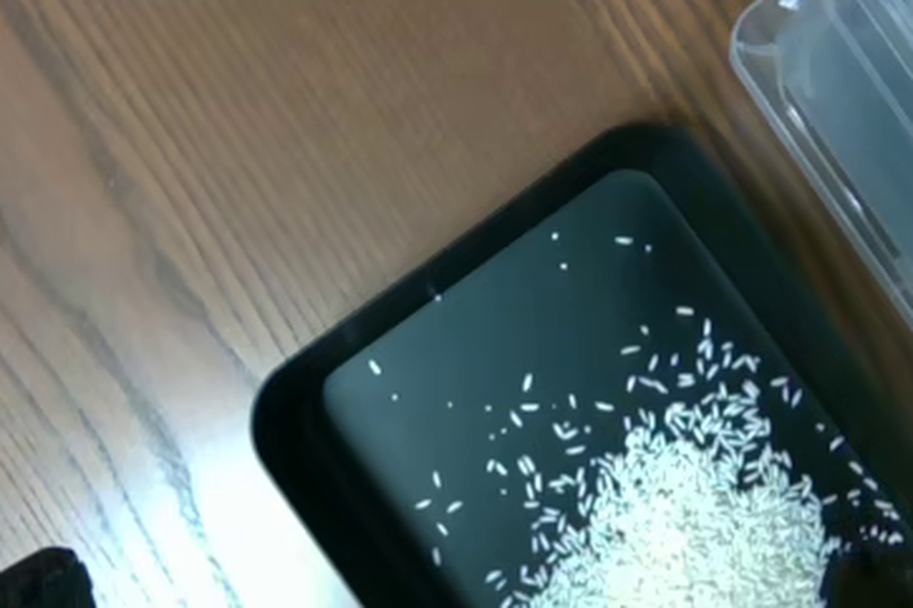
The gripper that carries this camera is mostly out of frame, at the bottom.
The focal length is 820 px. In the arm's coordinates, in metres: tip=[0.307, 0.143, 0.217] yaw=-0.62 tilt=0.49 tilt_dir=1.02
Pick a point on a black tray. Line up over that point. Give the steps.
Black tray: at (528, 306)
Spot straight below the gripper: (468, 401)
Gap right in the image: about 0.023 m
Gap up in the image: about 0.038 m
Image right, in the arm's axes = (cos(yaw), sin(yaw)) = (cos(-0.62), sin(-0.62)) = (0.814, -0.581)
Image up, in the arm's axes = (-sin(yaw), cos(yaw)) = (0.581, 0.814)
Move = gap right * image right + gap up * image up = 0.023 * (0.814, -0.581) + 0.038 * (0.581, 0.814) = (0.041, 0.018) m
Goal = tip + move = (0.307, 0.143) + (0.041, 0.018) = (0.348, 0.161) m
Distance to move = sqrt(0.041^2 + 0.018^2) = 0.045 m
Lined up before the move (within 0.02 m)? 0.045 >= 0.02, so no
